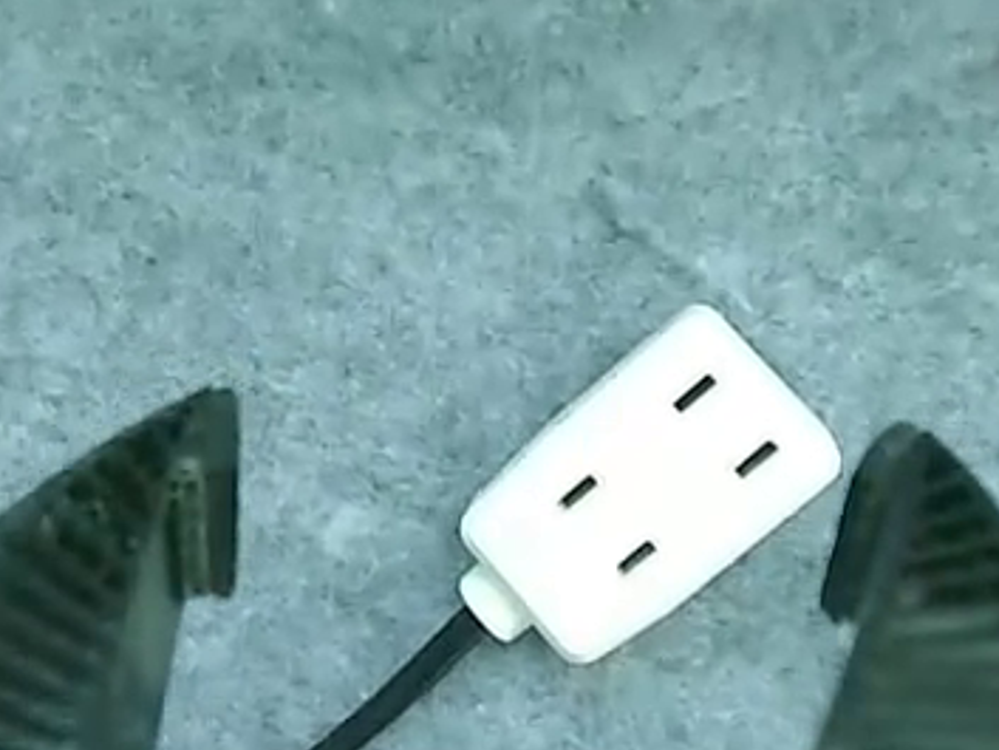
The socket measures 31 millimeters across.
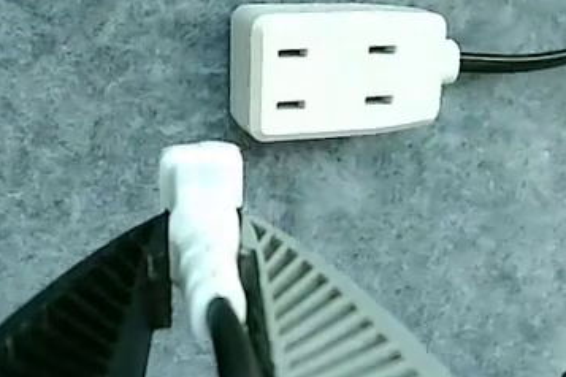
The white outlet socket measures 32 millimeters across.
